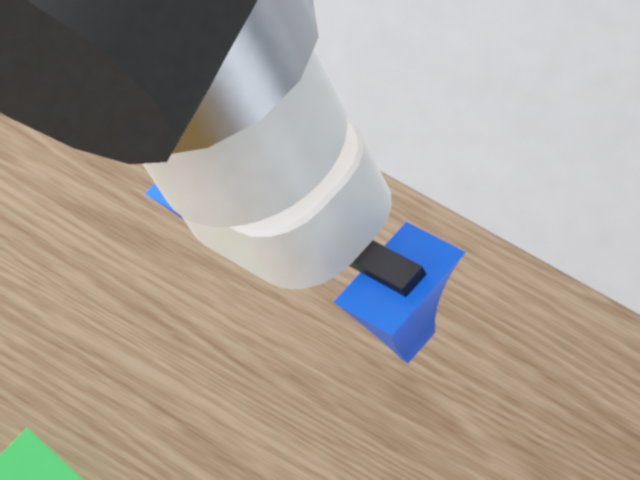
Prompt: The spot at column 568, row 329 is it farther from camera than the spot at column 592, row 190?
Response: no

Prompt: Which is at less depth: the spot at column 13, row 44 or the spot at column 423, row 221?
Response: the spot at column 13, row 44

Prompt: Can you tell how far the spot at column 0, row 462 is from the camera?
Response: 908 millimeters

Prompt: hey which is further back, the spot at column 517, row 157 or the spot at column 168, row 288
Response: the spot at column 517, row 157

